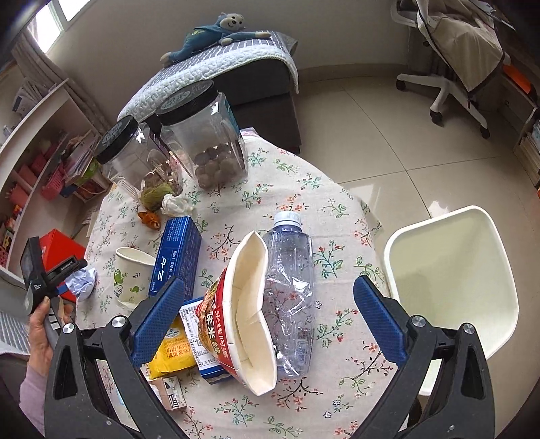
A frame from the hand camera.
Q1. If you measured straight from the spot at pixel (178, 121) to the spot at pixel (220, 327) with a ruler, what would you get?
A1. 23.8 centimeters.

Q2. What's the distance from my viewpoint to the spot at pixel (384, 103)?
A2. 75.5 centimeters.

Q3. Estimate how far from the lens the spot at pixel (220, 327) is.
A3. 13.6 centimeters.

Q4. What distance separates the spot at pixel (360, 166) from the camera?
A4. 61.6 centimeters.

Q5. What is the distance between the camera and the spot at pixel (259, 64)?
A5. 39.4 centimeters.

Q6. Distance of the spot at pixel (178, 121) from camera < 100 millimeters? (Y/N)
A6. N.

